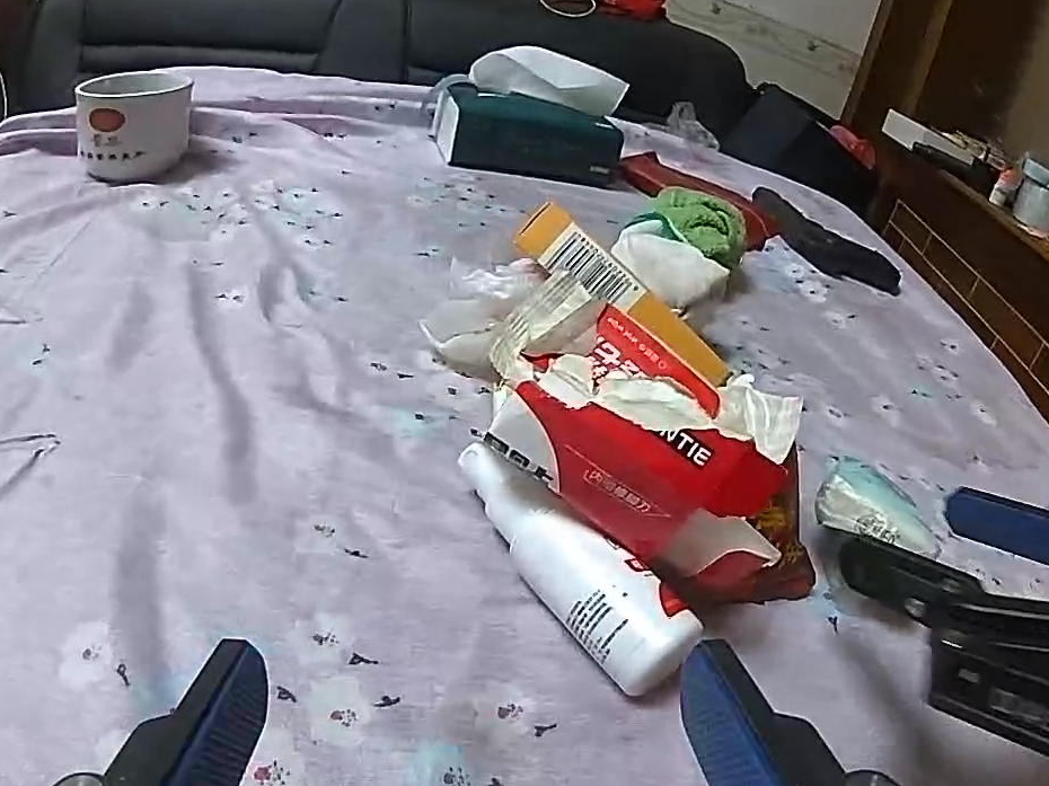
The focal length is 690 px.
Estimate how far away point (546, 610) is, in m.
0.216
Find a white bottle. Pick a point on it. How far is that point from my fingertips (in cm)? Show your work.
Where the fingertips would meet: pixel (475, 648), depth ≈ 13.1 cm
White bottle: pixel (594, 586), depth ≈ 19.5 cm
Ahead = object depth - fingertip depth = 19.5 - 13.1 = 6.4 cm
Right of the fingertips ≈ 3.4 cm
Down from the fingertips ≈ -0.1 cm
Distance = sqrt(ahead^2 + right^2 + down^2) = sqrt(6.4^2 + 3.4^2 + (-0.1)^2) = 7.2 cm
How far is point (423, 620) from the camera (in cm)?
20.4
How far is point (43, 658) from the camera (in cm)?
16.1
